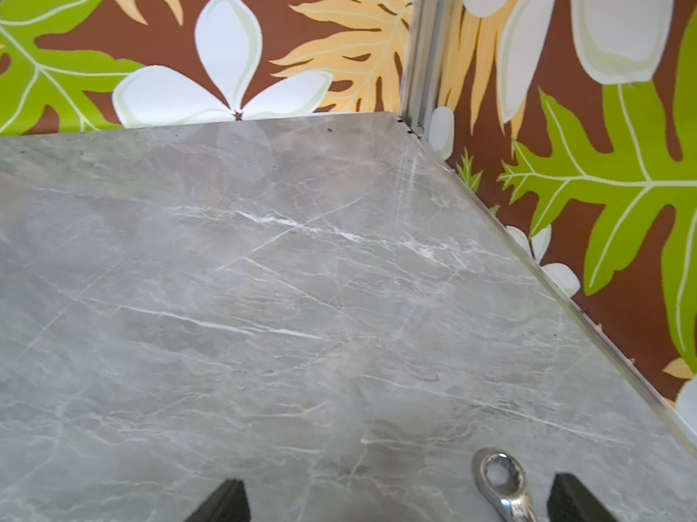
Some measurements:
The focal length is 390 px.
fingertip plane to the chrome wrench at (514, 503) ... 6 cm
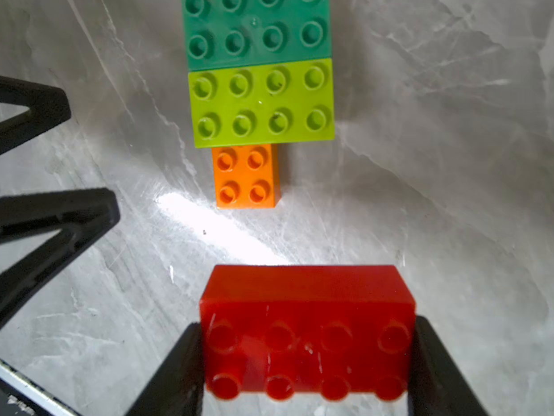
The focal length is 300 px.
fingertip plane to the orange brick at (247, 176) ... 8 cm
